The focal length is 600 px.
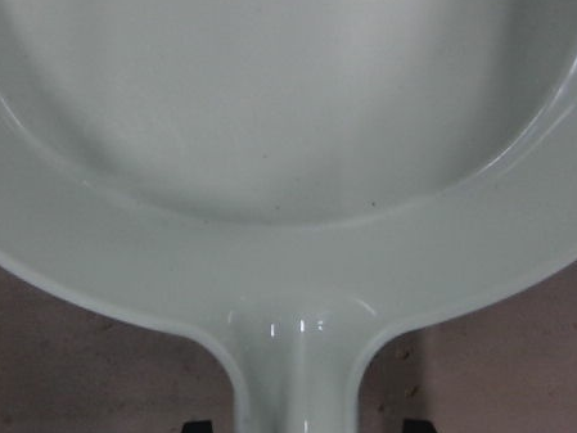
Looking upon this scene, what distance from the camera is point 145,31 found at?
18.8 cm

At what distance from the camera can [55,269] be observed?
13.9 centimetres

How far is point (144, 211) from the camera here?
0.639ft

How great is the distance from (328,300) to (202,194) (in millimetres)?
65

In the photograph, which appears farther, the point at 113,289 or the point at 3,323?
the point at 3,323

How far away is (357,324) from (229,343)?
3.2 centimetres

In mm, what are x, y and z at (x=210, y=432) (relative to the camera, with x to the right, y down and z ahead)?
(-20, 55, 148)

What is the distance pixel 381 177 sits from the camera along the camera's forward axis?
19.8 cm

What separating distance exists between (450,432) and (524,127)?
11.0cm

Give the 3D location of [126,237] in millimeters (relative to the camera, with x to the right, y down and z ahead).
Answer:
(-48, 6, 175)

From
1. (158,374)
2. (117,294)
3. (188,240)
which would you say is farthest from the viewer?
(158,374)

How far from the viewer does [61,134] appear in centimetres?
19.1

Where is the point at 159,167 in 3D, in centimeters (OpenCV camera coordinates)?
(-4.2, -1.6, 19.4)

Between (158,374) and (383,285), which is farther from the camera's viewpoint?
(158,374)

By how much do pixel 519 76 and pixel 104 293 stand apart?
0.144 metres

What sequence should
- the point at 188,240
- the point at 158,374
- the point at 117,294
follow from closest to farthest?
the point at 117,294 < the point at 188,240 < the point at 158,374

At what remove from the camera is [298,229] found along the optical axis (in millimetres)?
197

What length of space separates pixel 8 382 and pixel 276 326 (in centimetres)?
11.6

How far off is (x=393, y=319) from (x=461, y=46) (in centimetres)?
9.8

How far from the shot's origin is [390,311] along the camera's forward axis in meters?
0.144

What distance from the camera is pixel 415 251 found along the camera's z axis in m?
0.173

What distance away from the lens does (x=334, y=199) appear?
19.8 cm
